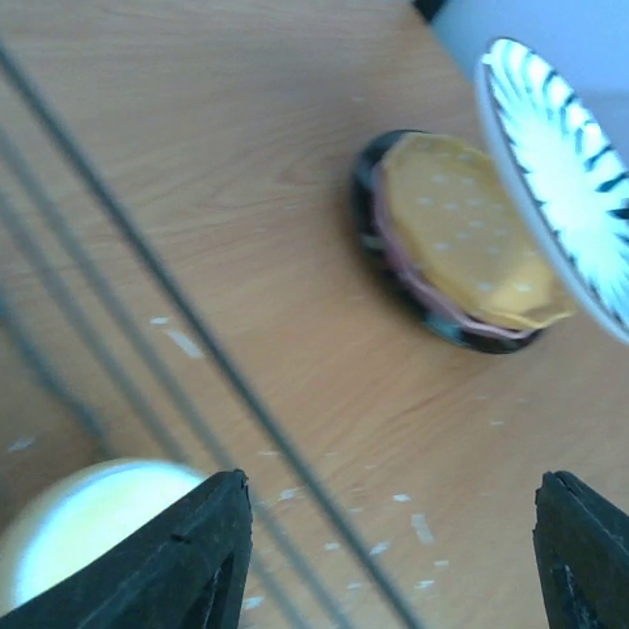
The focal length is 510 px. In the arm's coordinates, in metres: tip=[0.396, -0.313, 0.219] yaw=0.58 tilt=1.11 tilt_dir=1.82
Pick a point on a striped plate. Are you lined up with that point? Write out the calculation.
Striped plate: pixel (569, 184)
Where the gripper would land if it went straight down: (159, 588)
Error right in the image ≈ 0.165 m
Error up in the image ≈ 0.224 m
Image right, in the arm's axes = (cos(yaw), sin(yaw)) = (cos(0.58), sin(0.58)) = (0.836, 0.548)
Image up, in the arm's axes = (-sin(yaw), cos(yaw)) = (-0.548, 0.836)
Move = error right * image right + error up * image up = 0.165 * (0.836, 0.548) + 0.224 * (-0.548, 0.836) = (0.015, 0.278) m
Target = tip + move = (0.396, -0.313) + (0.015, 0.278) = (0.411, -0.035) m
Length of the move = sqrt(0.015^2 + 0.278^2) = 0.278 m
Lined up (within 0.02 m)? 0.278 >= 0.02, so no
